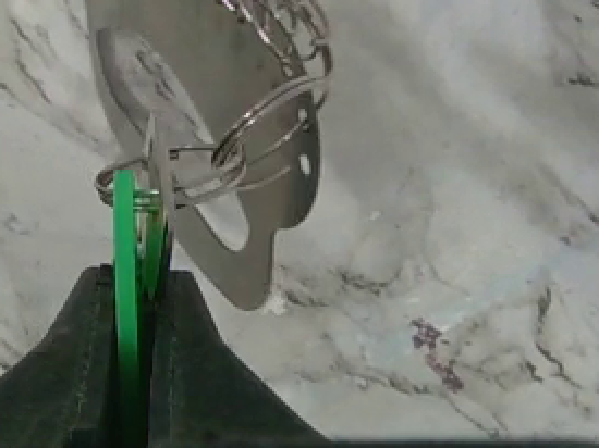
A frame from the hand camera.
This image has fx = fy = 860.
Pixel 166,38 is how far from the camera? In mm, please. 255 millimetres
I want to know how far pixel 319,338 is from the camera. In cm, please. 27.4 centimetres
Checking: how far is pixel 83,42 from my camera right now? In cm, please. 26.3 centimetres
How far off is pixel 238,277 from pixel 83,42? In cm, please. 9.0 centimetres
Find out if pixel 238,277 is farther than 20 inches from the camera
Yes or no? no
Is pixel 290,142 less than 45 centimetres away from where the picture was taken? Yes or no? yes
